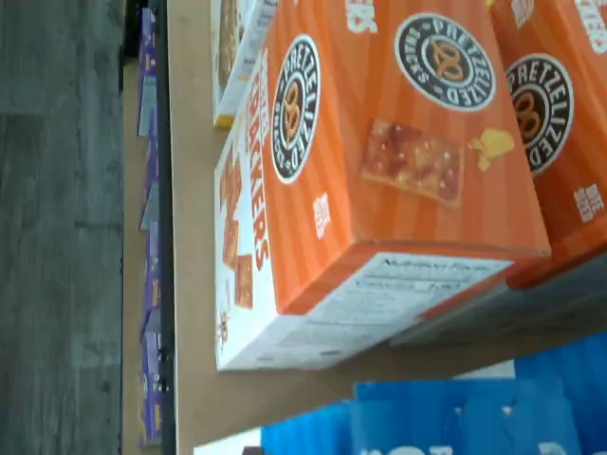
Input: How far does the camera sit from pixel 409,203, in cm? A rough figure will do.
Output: 17 centimeters.
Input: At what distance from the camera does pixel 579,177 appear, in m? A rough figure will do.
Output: Depth: 0.24 meters.
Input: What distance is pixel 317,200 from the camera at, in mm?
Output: Roughly 192 millimeters from the viewpoint.
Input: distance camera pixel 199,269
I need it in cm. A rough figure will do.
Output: It's roughly 37 centimeters from the lens.
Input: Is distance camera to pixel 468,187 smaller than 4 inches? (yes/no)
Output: no
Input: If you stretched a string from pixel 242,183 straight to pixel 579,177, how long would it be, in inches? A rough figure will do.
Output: Looks like 6 inches.
